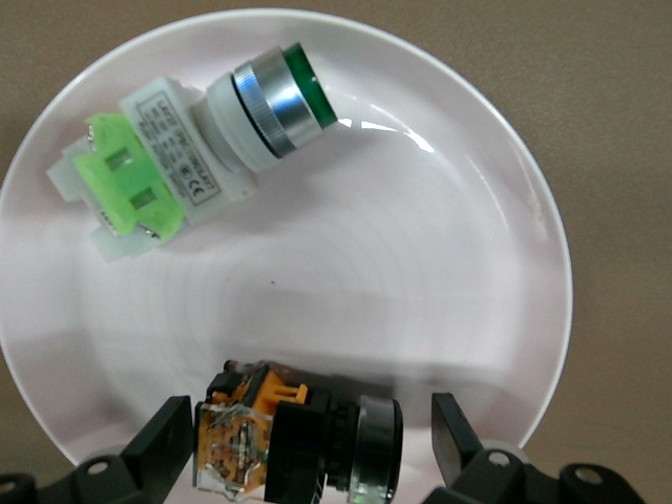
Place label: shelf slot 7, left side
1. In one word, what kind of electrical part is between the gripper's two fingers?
Switch
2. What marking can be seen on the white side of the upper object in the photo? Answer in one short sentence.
It has a label with dark printed text and a CE mark.
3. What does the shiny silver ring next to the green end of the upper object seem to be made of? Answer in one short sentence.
It seems to be made of metal.
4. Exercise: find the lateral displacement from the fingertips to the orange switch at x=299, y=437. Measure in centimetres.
0.2 cm left.
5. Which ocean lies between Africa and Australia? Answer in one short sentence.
The Indian Ocean lies between Africa and Australia.
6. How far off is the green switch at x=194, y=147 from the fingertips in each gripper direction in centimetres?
2.8 cm left; 9.4 cm up; 4.6 cm back.
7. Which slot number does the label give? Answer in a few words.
Slot 7
